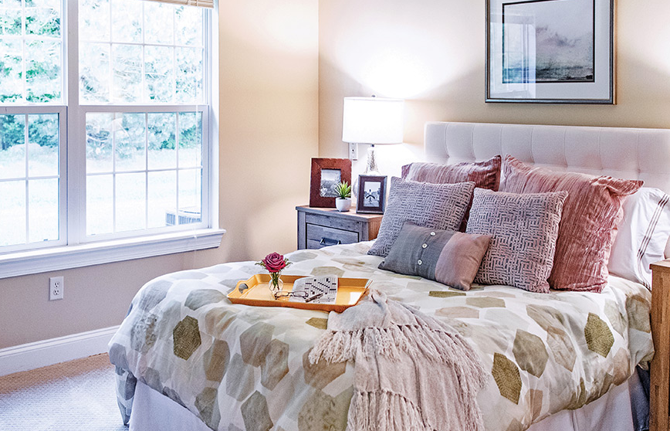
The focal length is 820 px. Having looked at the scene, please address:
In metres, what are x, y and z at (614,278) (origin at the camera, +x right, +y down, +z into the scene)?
(1.17, 0.27, 3.47)

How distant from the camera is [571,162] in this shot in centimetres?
395

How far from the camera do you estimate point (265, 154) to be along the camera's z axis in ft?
17.0

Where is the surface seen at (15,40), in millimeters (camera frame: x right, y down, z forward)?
(-1602, -875, 4079)

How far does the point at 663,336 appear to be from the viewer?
10.4 ft

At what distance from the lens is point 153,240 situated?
15.2 ft

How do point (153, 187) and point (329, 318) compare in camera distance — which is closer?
point (329, 318)

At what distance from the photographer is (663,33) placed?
3.72 metres

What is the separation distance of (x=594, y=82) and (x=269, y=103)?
6.69ft

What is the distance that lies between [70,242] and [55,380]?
0.77 meters

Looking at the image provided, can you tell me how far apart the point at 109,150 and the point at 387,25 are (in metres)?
1.80

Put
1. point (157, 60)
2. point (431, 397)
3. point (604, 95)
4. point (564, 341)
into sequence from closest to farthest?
point (431, 397) < point (564, 341) < point (604, 95) < point (157, 60)

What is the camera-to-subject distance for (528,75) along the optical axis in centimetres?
425

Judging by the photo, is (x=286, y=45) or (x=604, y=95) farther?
(x=286, y=45)

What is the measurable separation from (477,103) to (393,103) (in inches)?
18.9

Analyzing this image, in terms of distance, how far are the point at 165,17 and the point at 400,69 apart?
55.0 inches

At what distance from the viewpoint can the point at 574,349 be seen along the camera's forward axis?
2909 millimetres

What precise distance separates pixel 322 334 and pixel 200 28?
111 inches

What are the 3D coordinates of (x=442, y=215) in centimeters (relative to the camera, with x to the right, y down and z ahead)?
(47, 0, 364)

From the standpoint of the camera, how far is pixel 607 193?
340 centimetres

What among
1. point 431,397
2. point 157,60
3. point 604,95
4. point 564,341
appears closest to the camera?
point 431,397

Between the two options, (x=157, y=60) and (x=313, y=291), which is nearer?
(x=313, y=291)

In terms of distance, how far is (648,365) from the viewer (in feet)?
10.5
